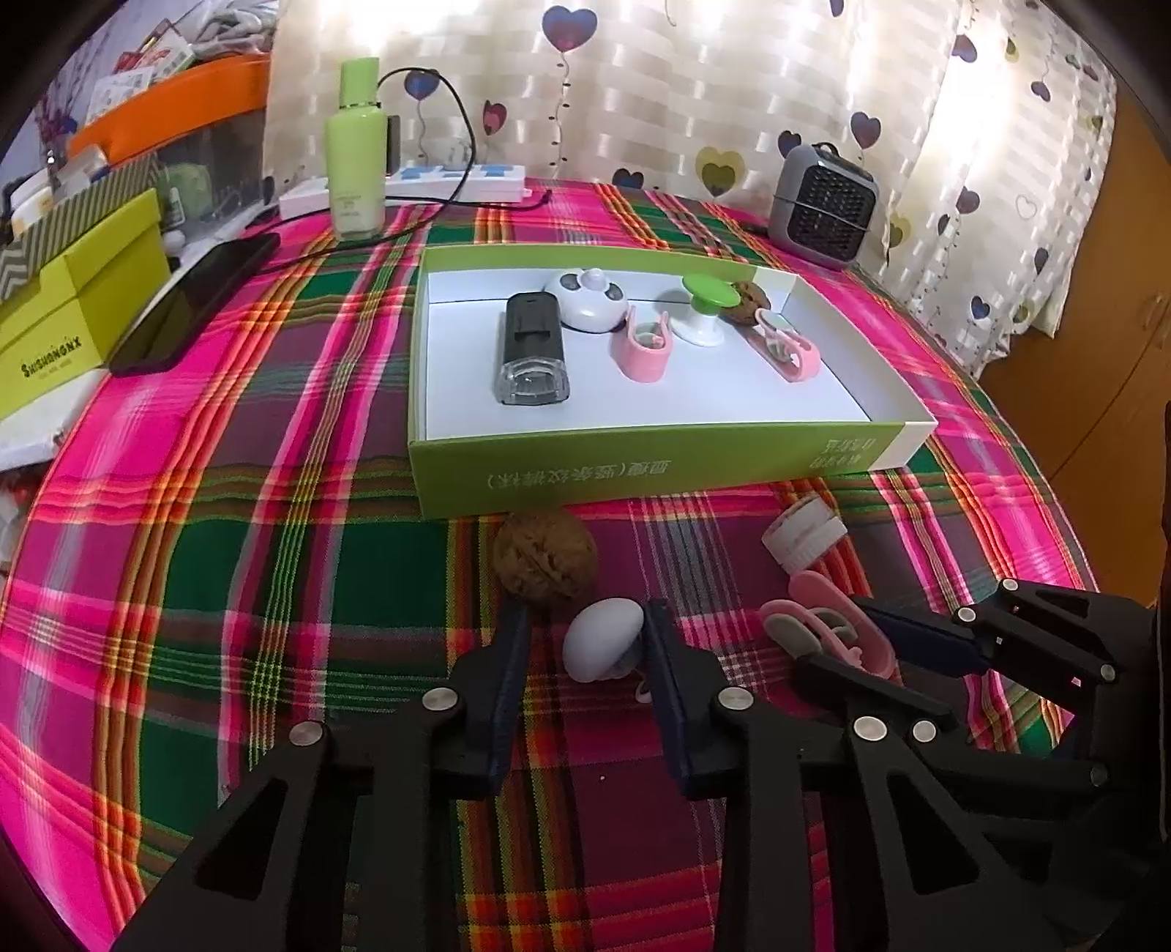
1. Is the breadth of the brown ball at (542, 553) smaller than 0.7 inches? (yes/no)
No
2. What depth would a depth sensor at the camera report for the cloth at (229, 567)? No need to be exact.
I'd estimate 5 inches.
